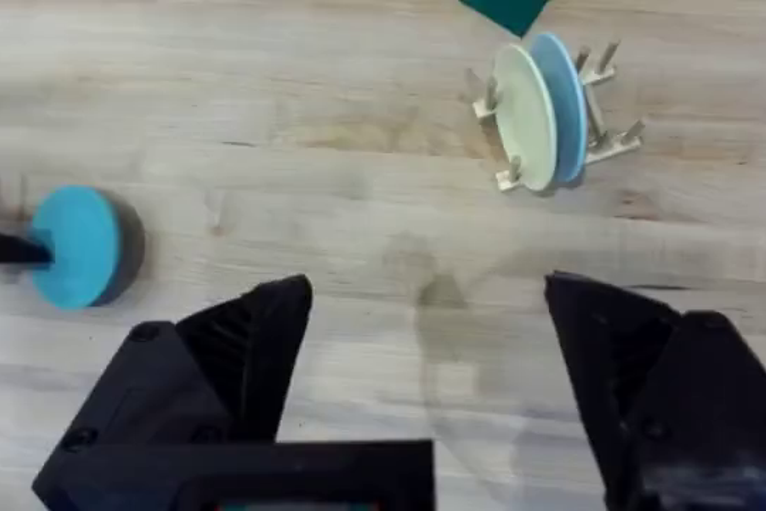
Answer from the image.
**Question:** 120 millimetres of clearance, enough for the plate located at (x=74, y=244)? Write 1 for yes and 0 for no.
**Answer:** 1

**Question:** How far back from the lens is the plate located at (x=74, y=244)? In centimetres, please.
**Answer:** Depth: 48.7 centimetres.

